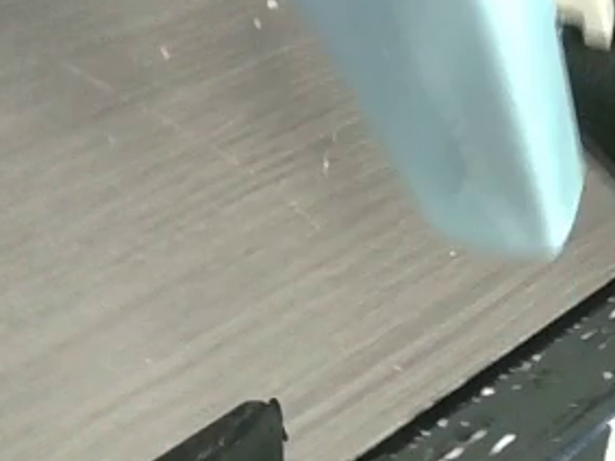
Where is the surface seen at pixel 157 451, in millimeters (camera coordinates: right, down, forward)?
(-51, 78, 340)

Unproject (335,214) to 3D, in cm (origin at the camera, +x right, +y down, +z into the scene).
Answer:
(1.2, -0.6, 36.2)

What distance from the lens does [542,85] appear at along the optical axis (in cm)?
12.9

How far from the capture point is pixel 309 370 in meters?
0.367

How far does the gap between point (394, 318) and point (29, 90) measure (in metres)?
0.162

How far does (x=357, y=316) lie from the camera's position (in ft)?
1.225

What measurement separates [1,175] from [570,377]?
271 mm

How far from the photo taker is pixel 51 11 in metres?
0.302

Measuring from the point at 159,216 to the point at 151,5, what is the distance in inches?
2.65

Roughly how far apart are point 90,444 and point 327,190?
4.79 inches

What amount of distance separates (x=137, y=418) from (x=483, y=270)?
157mm

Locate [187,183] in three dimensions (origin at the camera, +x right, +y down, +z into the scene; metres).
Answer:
(-0.038, -0.015, 0.331)

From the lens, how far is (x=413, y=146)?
137mm

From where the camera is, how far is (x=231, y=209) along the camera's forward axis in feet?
1.116

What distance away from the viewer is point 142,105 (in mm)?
320

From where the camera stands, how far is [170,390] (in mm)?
339

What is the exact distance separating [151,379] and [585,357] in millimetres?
219

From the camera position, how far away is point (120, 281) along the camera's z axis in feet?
1.067
